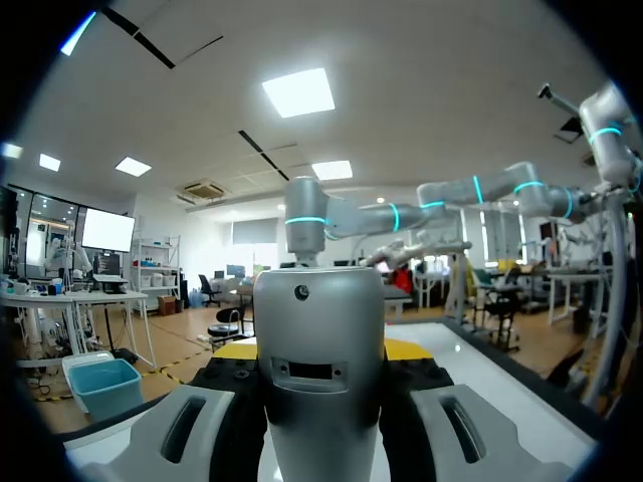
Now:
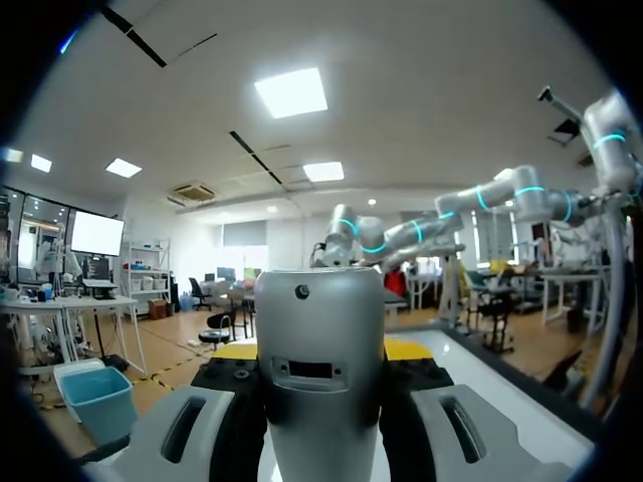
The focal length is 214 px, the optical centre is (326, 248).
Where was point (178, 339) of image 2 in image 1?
[187, 334]
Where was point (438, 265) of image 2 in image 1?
[446, 264]
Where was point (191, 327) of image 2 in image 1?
[200, 323]
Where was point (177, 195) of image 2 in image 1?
[187, 193]
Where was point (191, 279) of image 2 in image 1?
[200, 276]
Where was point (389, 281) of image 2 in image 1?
[397, 278]
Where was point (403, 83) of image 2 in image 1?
[408, 82]
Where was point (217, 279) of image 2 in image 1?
[227, 276]
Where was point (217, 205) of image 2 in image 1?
[227, 203]
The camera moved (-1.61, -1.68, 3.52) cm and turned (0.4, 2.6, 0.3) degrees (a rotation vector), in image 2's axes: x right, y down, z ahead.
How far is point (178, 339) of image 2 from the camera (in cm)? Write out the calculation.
Same point in image 1: (187, 334)
Lens distortion: too large to triangulate
Depth by eye ≈ 228.7 cm
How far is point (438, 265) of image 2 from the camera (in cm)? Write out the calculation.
Same point in image 1: (446, 264)
Lens distortion: too large to triangulate
Depth by eye ≈ 459.8 cm
